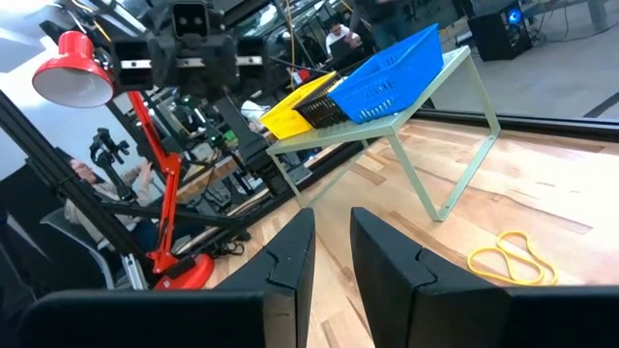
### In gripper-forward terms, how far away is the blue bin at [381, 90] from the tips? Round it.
30 cm

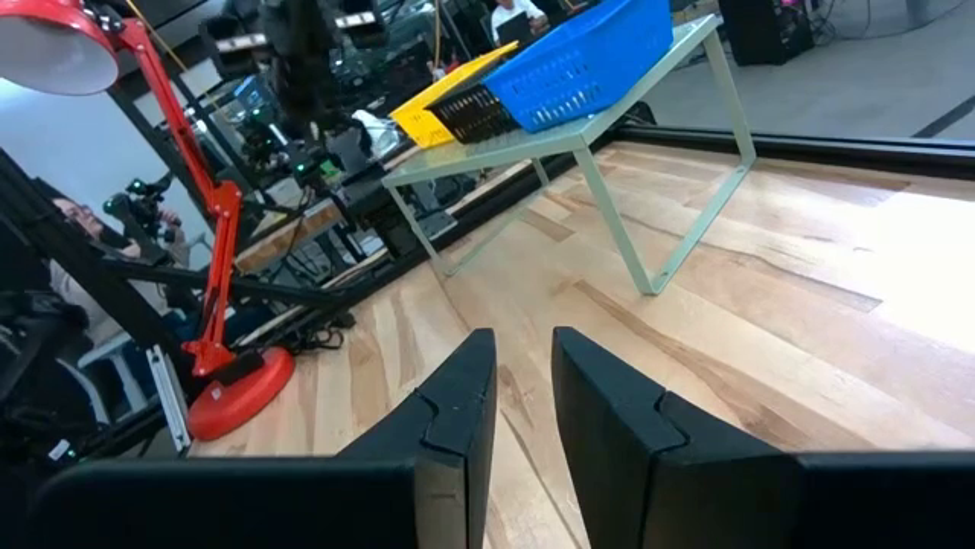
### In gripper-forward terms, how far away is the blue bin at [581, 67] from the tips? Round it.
33 cm

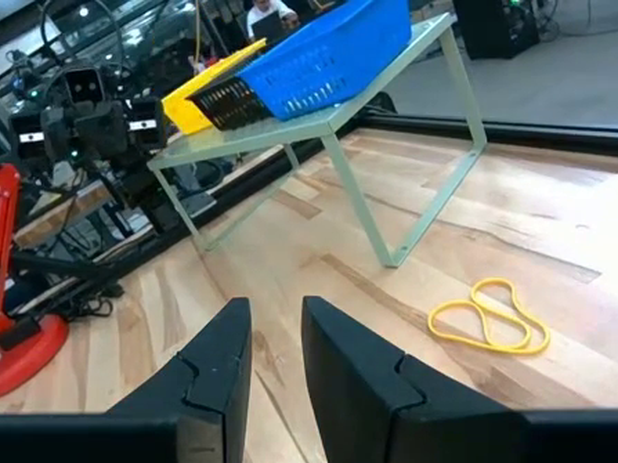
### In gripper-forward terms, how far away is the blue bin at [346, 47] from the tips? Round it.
33 cm

